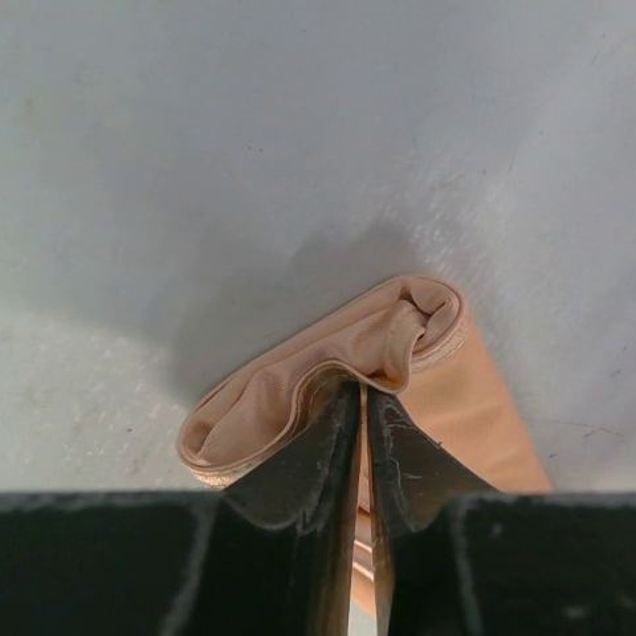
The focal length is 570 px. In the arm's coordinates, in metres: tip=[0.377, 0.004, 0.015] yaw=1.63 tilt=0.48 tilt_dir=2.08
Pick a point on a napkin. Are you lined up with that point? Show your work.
Napkin: pixel (321, 375)
Spot straight below the gripper: (345, 372)
Gap right in the picture ≈ -0.011 m
Gap up in the picture ≈ 0.013 m
Picture right, in the arm's axes = (cos(yaw), sin(yaw)) = (cos(1.63), sin(1.63)) = (-0.059, 0.998)
Picture up, in the arm's axes = (-sin(yaw), cos(yaw)) = (-0.998, -0.059)
Move = gap right · picture right + gap up · picture up = -0.011 · (-0.059, 0.998) + 0.013 · (-0.998, -0.059) = (-0.012, -0.012) m
New position = tip + move = (0.377, 0.004) + (-0.012, -0.012) = (0.365, -0.008) m
Length of the move = √((-0.012)² + (-0.012)²) = 0.017 m
Lined up (within 0.02 m)? 0.017 < 0.02, so yes
